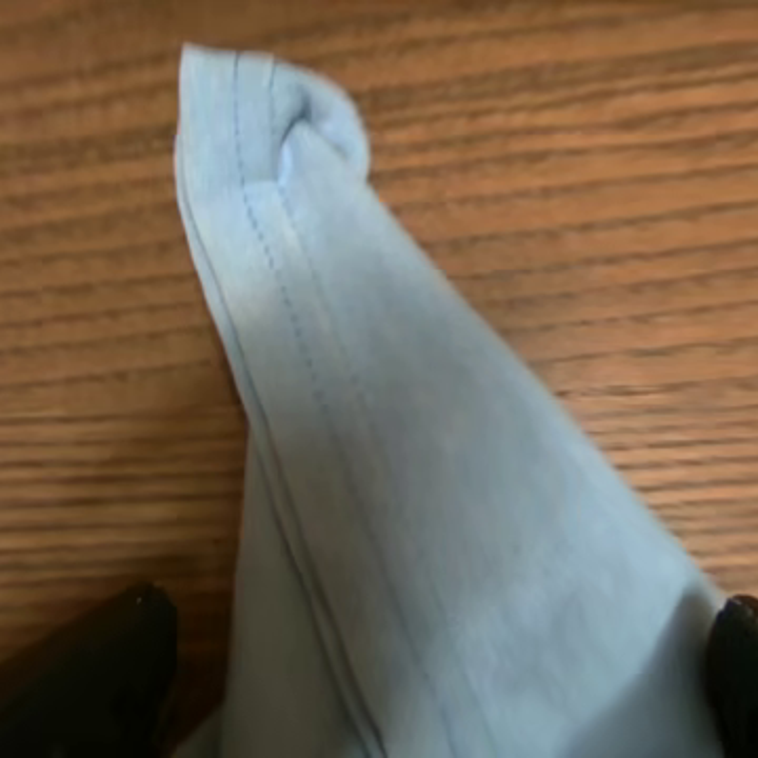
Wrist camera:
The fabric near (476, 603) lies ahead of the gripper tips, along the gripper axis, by 10 millimeters.
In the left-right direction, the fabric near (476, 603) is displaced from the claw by 5 millimeters to the right.
